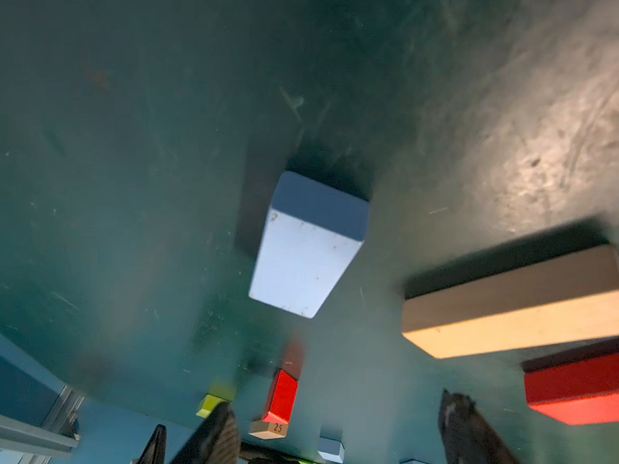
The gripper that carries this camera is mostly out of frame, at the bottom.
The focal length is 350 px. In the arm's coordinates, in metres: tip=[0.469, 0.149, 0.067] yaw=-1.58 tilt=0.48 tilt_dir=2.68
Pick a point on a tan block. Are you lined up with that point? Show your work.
Tan block: at (573, 298)
Where the gripper would land: (380, 257)
Error right in the picture ≈ 0.055 m
Error up in the picture ≈ 0.018 m (as if seen from straight overhead; perspective puts the point's pixel below the landing spot)
Picture right, in the arm's axes = (cos(yaw), sin(yaw)) = (cos(-1.58), sin(-1.58)) = (-0.009, -1.000)
Picture up, in the arm's axes = (-sin(yaw), cos(yaw)) = (1.000, -0.009)
Move = error right × picture right + error up × picture up = 0.055 × (-0.009, -1.000) + 0.018 × (1.000, -0.009) = (0.018, -0.055) m
Target = tip + move = (0.469, 0.149) + (0.018, -0.055) = (0.487, 0.094) m
Distance to move = √(0.018² + (-0.055)²) = 0.058 m
Lined up (within 0.02 m)? 0.058 ≥ 0.02, so no
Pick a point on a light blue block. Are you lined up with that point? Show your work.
Light blue block: at (317, 219)
Where the gripper would land: (380, 257)
Error right in the picture ≈ -0.019 m
Error up in the picture ≈ 0.029 m
Picture right, in the arm's axes = (cos(yaw), sin(yaw)) = (cos(-1.58), sin(-1.58)) = (-0.009, -1.000)
Picture up, in the arm's axes = (-sin(yaw), cos(yaw)) = (1.000, -0.009)
Move = error right × picture right + error up × picture up = -0.019 × (-0.009, -1.000) + 0.029 × (1.000, -0.009) = (0.029, 0.019) m
Target = tip + move = (0.469, 0.149) + (0.029, 0.019) = (0.498, 0.168) m
Distance to move = √(0.029² + 0.019²) = 0.035 m
Lined up (within 0.02 m)? 0.035 ≥ 0.02, so no
